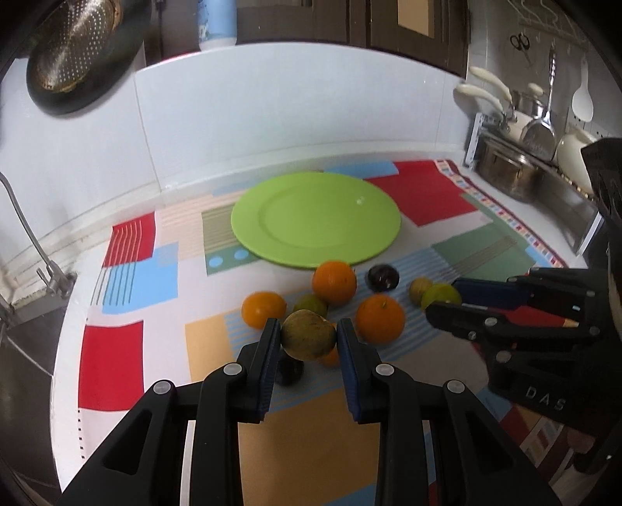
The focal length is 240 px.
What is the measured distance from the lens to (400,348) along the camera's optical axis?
18.5 cm

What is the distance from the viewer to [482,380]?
0.500 feet

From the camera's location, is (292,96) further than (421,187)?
No

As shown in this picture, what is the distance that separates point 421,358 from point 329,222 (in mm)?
198

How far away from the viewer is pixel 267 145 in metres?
0.352

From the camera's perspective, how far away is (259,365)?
8.2 centimetres

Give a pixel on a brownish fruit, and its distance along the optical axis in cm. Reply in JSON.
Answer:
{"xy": [308, 334], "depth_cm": 10.8}

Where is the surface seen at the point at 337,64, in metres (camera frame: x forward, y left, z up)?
(0.285, -0.047, 0.325)

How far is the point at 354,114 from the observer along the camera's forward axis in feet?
1.191

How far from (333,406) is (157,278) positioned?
9.23 inches

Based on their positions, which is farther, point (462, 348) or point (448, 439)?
point (462, 348)

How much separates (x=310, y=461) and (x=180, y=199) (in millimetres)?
379

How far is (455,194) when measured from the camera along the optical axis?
0.389 metres

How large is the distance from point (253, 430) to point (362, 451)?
0.260ft

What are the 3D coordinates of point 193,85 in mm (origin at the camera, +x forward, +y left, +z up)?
(238, 163, 253)

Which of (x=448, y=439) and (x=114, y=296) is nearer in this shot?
(x=448, y=439)

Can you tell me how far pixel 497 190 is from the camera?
43.7 centimetres

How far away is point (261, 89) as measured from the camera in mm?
282
